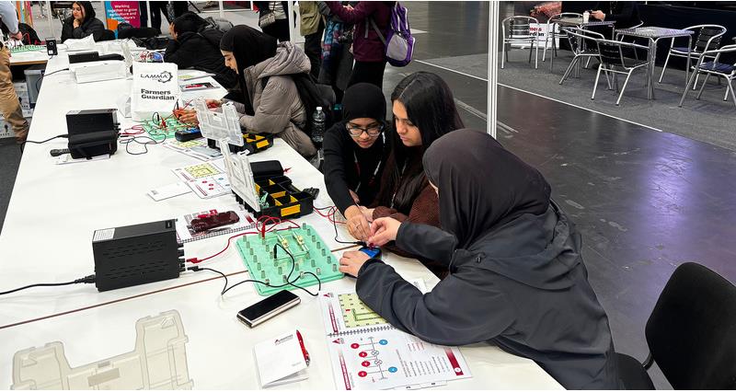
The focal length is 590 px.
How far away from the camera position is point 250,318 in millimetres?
1486

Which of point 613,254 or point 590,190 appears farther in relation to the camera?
point 590,190

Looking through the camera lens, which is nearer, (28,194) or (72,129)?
(28,194)

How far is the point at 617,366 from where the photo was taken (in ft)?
5.06

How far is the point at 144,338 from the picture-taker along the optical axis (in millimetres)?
1085

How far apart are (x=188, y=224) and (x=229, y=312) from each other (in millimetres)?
599

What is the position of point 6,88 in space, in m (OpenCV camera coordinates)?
(-3.04, -0.90, 4.98)

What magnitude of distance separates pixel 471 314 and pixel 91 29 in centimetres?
682

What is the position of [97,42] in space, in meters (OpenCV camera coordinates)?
(-2.88, -1.63, 6.28)

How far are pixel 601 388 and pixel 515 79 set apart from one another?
6806 mm

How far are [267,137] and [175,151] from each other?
1.46 feet

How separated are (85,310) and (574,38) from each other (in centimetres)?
818

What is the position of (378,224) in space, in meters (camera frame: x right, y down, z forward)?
(0.03, 0.09, 1.86)

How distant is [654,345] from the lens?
1587 mm

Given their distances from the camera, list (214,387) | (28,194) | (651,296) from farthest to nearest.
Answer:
1. (651,296)
2. (28,194)
3. (214,387)

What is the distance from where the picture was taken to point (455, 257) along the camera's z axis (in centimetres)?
134

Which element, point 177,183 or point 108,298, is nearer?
point 108,298

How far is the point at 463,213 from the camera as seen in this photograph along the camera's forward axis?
1.36 meters

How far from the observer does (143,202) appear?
2258 mm

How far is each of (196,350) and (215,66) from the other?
13.3 feet

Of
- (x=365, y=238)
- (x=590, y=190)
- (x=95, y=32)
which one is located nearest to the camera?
(x=365, y=238)

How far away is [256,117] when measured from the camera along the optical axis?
10.00 ft

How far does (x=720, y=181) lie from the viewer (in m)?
4.10
